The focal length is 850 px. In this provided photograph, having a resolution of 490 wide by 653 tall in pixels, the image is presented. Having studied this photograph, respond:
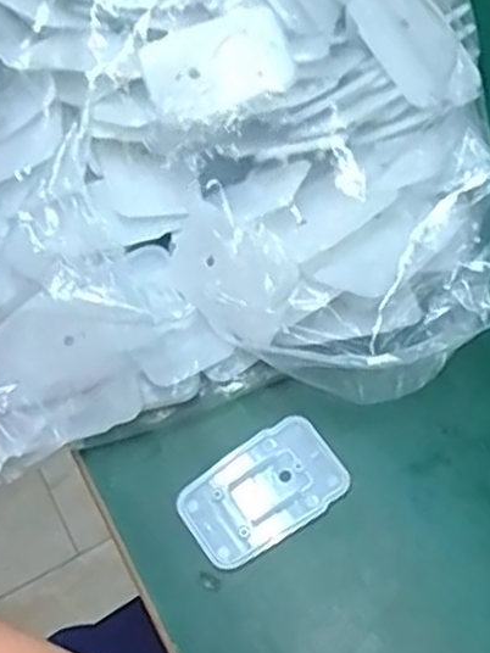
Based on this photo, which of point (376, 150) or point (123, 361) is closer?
point (123, 361)

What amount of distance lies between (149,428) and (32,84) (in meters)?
0.181

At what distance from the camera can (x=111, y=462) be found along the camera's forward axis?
0.388 metres

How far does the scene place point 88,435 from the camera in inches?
15.25

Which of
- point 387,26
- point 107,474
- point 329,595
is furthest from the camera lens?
point 387,26

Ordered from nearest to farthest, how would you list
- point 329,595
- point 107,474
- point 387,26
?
1. point 329,595
2. point 107,474
3. point 387,26

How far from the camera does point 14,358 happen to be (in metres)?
0.392

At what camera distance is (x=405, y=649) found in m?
0.335

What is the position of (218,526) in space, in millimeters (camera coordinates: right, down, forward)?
(-11, 87, 368)

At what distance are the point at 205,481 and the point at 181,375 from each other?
1.90 inches

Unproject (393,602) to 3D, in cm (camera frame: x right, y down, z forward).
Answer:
(6.2, 11.5, 34.4)

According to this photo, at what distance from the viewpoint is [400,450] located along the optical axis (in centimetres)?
37.5

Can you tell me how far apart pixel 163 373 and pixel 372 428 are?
0.096 meters

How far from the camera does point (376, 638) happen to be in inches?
13.31

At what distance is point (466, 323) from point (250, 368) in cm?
10.3

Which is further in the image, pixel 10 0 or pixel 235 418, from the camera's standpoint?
pixel 10 0

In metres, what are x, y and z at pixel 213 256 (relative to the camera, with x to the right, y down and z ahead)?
(-0.014, -0.031, 0.396)

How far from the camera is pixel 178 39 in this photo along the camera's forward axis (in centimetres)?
41.3

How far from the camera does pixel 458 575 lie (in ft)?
1.137

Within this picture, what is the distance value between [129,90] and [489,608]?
28.6 cm

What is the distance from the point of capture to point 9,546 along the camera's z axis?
1.140 metres

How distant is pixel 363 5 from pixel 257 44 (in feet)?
0.215

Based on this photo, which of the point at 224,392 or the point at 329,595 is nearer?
the point at 329,595
